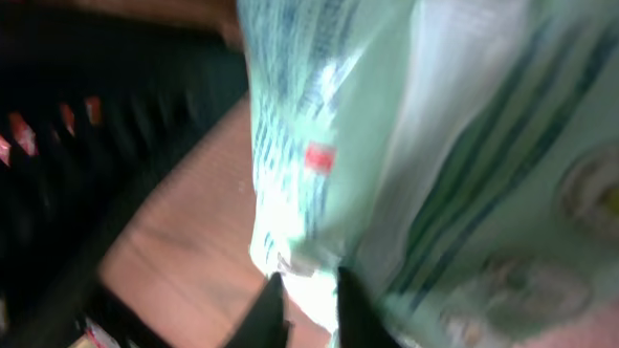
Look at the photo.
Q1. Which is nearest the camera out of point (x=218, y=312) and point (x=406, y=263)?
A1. point (x=406, y=263)

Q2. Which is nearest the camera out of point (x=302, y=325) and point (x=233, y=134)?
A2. point (x=233, y=134)

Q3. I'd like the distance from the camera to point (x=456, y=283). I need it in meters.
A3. 0.070 meters

